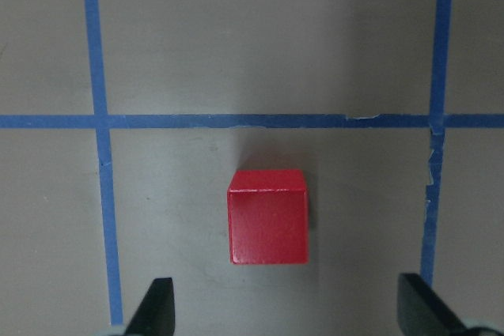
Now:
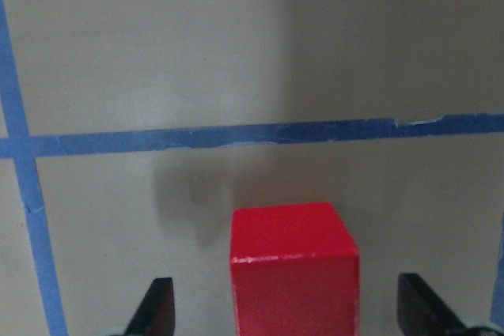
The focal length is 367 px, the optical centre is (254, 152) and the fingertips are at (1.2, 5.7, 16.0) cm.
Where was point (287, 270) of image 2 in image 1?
[261, 198]
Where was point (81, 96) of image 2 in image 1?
[141, 90]
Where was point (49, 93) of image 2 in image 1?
[122, 88]
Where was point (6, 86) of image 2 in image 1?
[96, 82]
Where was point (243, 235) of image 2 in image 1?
[237, 180]
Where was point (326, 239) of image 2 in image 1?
[289, 184]
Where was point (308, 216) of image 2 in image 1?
[283, 174]
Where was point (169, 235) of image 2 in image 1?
[191, 186]
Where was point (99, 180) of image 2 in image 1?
[148, 146]
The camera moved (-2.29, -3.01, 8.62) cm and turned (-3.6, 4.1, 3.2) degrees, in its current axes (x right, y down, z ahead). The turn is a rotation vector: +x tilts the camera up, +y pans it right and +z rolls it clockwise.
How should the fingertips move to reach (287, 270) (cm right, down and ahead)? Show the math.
In image 1: (261, 198)
Lens distortion: small
Without the rotation = (261, 198) rotated by (3.6, -4.1, -3.2) degrees = (237, 175)
Disparity in y = 175 − 270 = -95 px
Pixels from centre = 175 − 152 = 23 px
Depth = (focal length × move down − pixels from centre × move ahead) ÷ disparity = (367 × (-3.01) − 23 × 8.62) ÷ (-95) = (-1104.67 − 198.26) ÷ (-95) = -1302.93 ÷ (-95) = 13.7 cm
Right of the camera = (x − centre x) × depth ÷ focal length = (287 − 254) × 13.7 ÷ 367 = 1.2 cm
Down from the camera = (y − centre y) × depth ÷ focal length = (270 − 152) × 13.7 ÷ 367 = 4.4 cm
Offset = (right, down, depth) − fingertips = (1.2, 4.4, 13.7) − (1.2, 5.7, 16.0) = (0.0, -1.3, -2.3) cm
Between the fingers? maybe
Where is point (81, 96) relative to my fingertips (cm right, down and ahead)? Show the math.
In image 1: (141, 90)
Lens distortion: small
Without the rotation = (141, 90) rotated by (3.6, -4.1, -3.2) degrees = (106, 72)
Disparity in x = 106 − 81 = 25 px
Pixels from centre = 106 − 254 = -148 px
Depth = (focal length × move right − pixels from centre × move ahead) ÷ disparity = (367 × (-2.29) − (-148) × 8.62) ÷ 25 = (-840.43 − (-1275.76)) ÷ 25 = 435.33 ÷ 25 = 17.4 cm
Right of the camera = (x − centre x) × depth ÷ focal length = (81 − 254) × 17.4 ÷ 367 = -8.2 cm
Down from the camera = (y − centre y) × depth ÷ focal length = (96 − 152) × 17.4 ÷ 367 = -2.7 cm
Offset = (right, down, depth) − fingertips = (-8.2, -2.7, 17.4) − (1.2, 5.7, 16.0) = (-9.4, -8.4, 1.4) cm
Between the fingers? no
